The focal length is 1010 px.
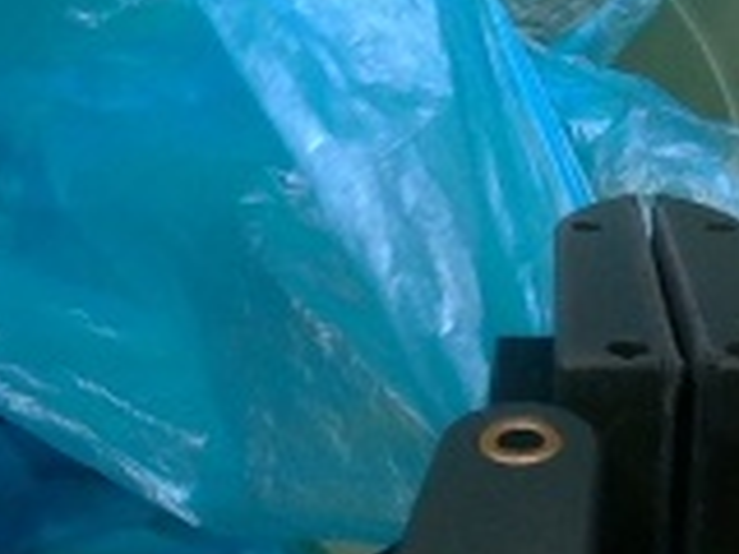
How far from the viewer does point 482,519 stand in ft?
0.21

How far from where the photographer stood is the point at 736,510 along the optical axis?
0.246ft

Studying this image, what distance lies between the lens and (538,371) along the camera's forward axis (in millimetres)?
84

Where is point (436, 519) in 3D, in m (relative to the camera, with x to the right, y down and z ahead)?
(0.004, 0.015, 0.064)

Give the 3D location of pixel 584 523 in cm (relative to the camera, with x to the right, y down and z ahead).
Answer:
(1.4, 1.6, 6.2)

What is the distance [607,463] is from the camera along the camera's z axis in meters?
0.08

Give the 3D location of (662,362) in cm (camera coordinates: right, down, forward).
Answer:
(2.2, 0.7, 7.5)

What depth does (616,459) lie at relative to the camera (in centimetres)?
7.6

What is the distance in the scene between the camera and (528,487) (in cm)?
6.6

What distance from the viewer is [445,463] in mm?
69

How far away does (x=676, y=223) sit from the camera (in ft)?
0.32

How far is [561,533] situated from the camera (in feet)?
0.20
